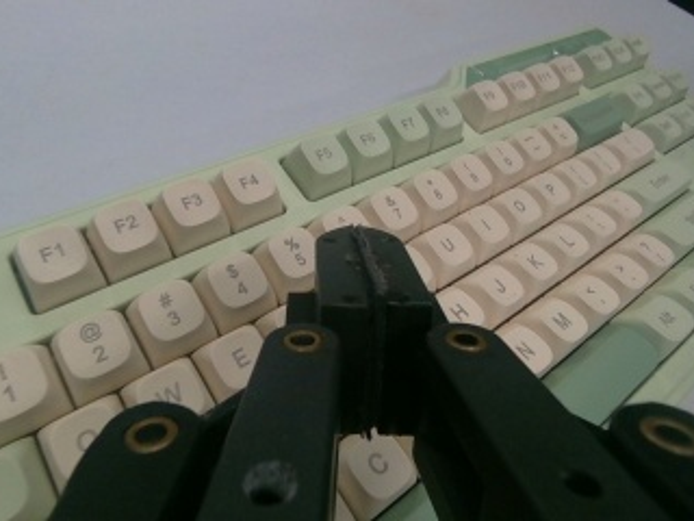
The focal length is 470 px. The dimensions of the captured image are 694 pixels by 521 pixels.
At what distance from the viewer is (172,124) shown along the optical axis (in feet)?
0.658

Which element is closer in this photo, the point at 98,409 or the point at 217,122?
the point at 98,409

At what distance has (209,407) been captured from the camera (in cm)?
10.7

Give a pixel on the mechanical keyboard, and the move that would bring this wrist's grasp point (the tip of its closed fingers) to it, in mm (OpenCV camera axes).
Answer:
(497, 163), offset (55, -37, 66)

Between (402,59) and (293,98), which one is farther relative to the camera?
(402,59)

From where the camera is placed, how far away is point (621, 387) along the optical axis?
0.472 feet

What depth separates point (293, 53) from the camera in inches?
9.98

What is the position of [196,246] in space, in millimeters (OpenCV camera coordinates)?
(-43, -4, 131)

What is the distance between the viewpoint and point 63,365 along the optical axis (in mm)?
99

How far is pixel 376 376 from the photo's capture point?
0.263 feet

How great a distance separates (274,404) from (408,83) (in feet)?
0.777

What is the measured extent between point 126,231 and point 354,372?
76 millimetres

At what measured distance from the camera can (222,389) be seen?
0.358ft

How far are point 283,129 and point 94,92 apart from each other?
0.086m

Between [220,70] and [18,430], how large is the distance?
18.9cm

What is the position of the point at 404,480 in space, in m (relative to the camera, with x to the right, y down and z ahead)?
(0.013, 0.051, 0.109)

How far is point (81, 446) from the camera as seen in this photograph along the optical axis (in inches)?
3.70

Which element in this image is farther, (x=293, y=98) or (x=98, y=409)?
(x=293, y=98)
